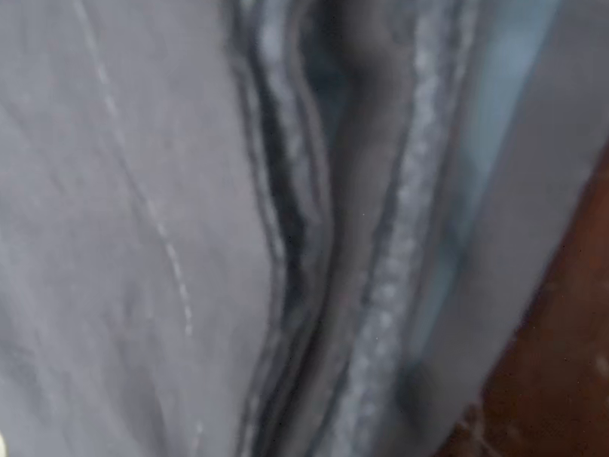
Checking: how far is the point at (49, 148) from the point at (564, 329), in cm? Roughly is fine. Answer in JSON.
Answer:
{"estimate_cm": 8}
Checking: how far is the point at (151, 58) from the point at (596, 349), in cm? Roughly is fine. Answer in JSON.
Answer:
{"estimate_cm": 6}
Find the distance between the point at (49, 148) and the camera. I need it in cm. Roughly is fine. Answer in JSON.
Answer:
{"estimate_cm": 7}
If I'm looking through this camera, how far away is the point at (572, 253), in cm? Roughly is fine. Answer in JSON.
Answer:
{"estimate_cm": 7}
